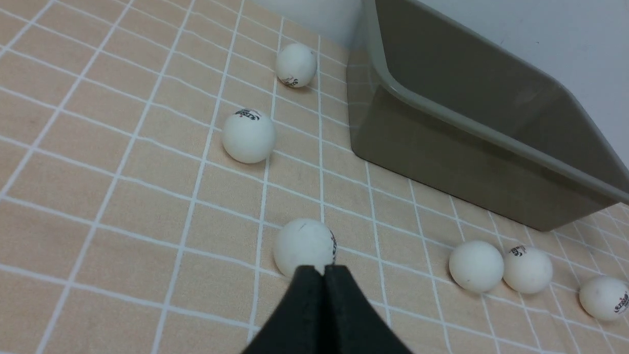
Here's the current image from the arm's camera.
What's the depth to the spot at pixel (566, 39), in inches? Relative to the camera, the spot at pixel (566, 39) sits at a depth of 22.5 in.
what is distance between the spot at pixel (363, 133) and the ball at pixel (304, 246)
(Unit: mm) Measured in 3D, the distance from the spot at pixel (363, 133) to the ball at pixel (304, 246) is 159 mm.
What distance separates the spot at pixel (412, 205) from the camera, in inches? The range from the camera to the spot at pixel (412, 205) is 16.3 in.
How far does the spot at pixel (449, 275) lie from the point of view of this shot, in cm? The spot at pixel (449, 275) has a depth from the camera of 37.2 cm.
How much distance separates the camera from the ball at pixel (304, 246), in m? The estimated depth of the ball at pixel (304, 246) from the camera is 0.274 m.
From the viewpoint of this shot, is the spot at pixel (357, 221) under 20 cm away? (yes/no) No.
